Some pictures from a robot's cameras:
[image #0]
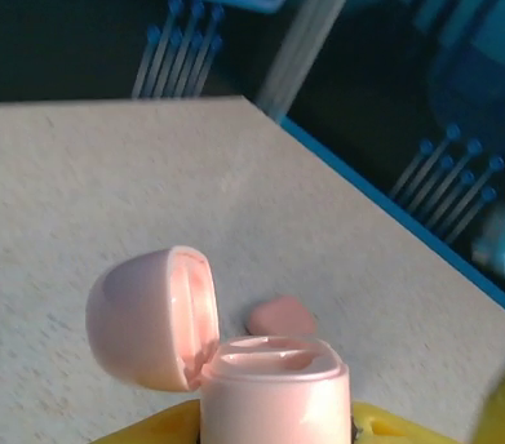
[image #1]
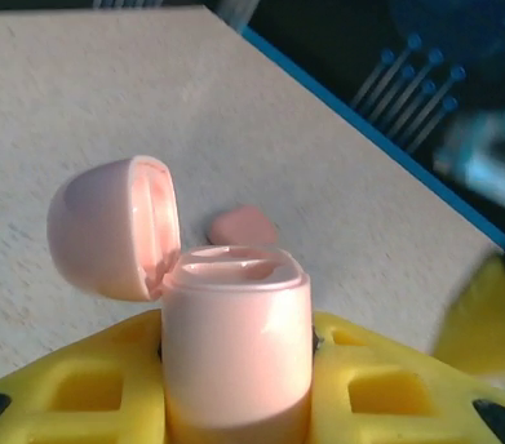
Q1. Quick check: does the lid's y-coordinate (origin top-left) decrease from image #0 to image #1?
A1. Yes.

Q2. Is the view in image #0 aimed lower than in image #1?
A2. No.

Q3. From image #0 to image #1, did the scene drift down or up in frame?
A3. Up.

